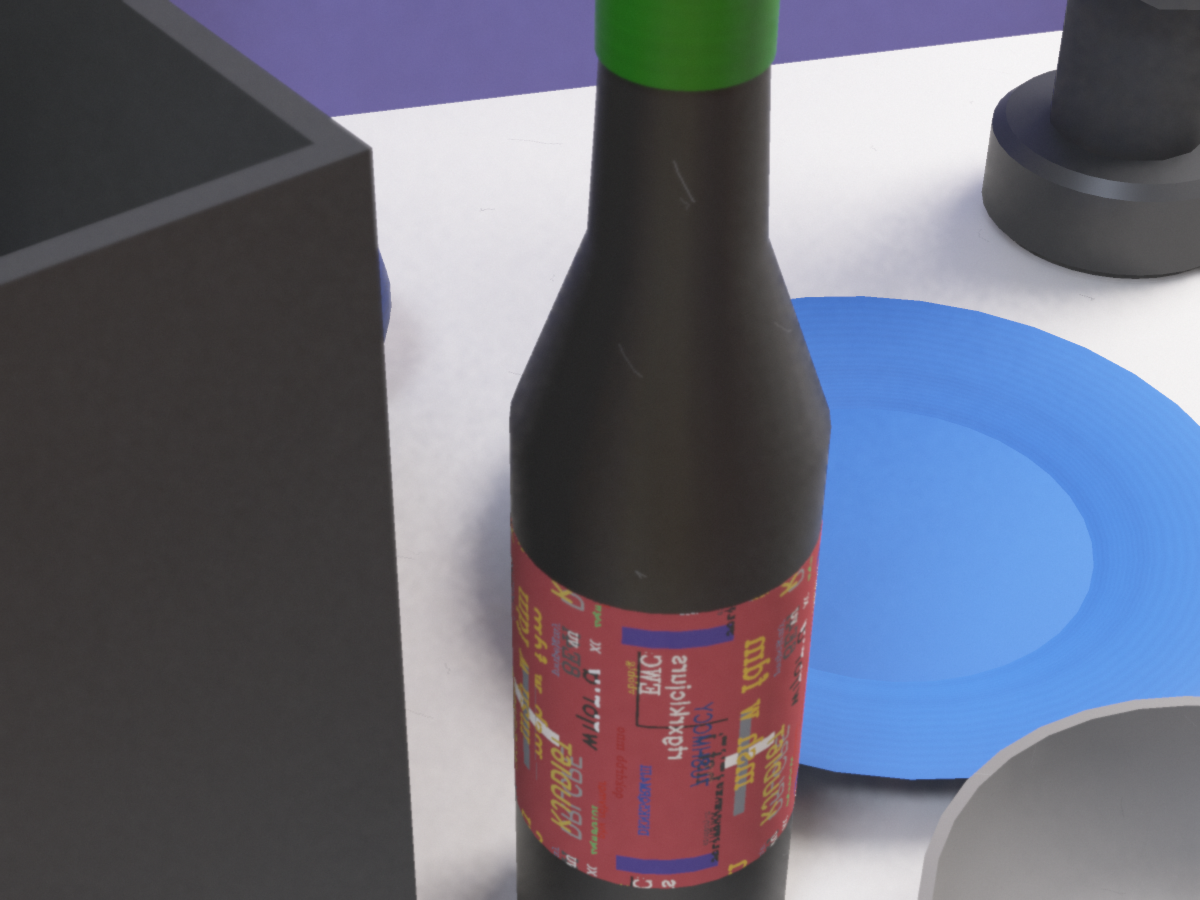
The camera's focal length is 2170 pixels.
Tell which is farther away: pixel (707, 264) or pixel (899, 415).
pixel (899, 415)
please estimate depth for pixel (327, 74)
887 millimeters
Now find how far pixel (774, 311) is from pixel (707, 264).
19 millimeters
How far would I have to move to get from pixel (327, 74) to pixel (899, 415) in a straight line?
356 millimeters
